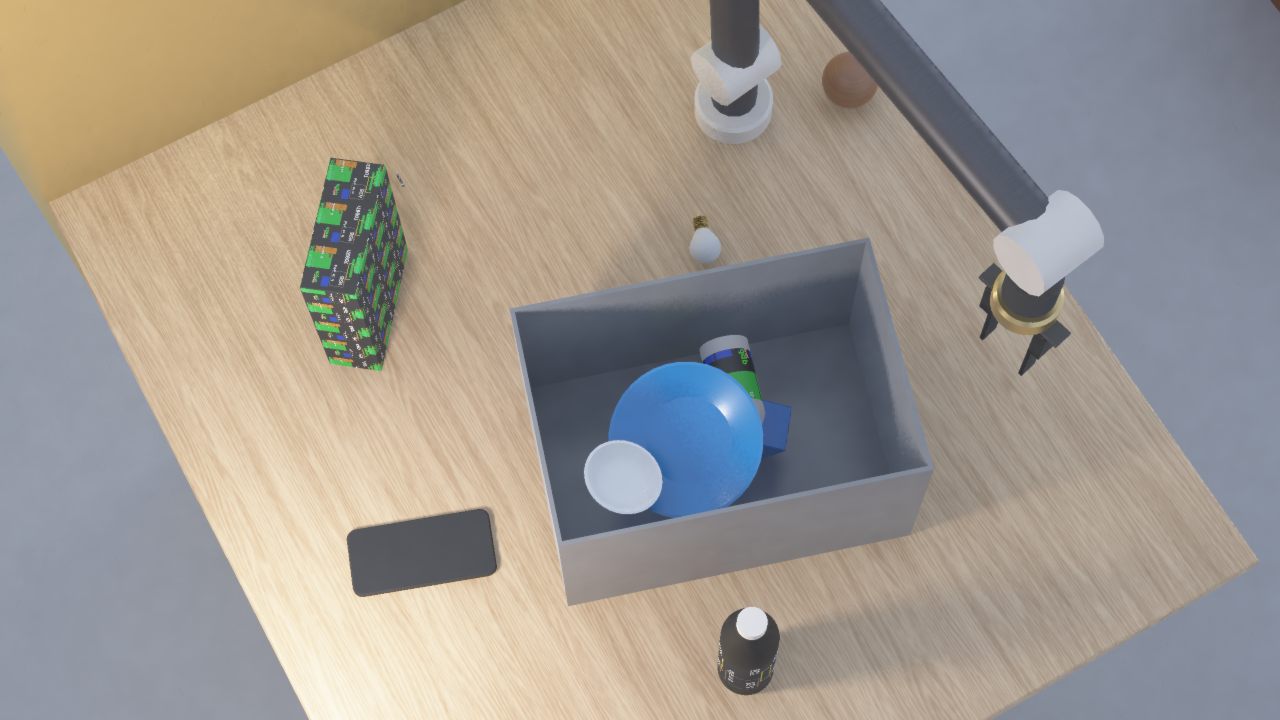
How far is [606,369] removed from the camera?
92.53 inches

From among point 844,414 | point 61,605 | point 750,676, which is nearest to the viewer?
point 750,676

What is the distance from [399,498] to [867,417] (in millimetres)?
526

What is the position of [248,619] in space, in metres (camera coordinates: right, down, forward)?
(-0.587, 0.389, 3.150)

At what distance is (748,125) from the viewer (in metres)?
2.44

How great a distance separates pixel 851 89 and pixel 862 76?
0.02 metres

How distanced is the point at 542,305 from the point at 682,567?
0.32 metres

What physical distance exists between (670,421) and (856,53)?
1.406 feet

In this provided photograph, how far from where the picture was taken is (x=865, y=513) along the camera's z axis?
2.17 m

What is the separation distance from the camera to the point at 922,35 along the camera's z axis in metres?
3.51

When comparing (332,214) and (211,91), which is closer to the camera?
(332,214)

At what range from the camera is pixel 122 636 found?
314.3cm

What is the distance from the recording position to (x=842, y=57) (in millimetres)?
2440

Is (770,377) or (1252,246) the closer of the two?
(770,377)

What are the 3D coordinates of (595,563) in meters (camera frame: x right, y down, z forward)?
(-0.045, 0.207, 2.136)

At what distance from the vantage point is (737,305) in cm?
226.0

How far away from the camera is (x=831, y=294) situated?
2.29m
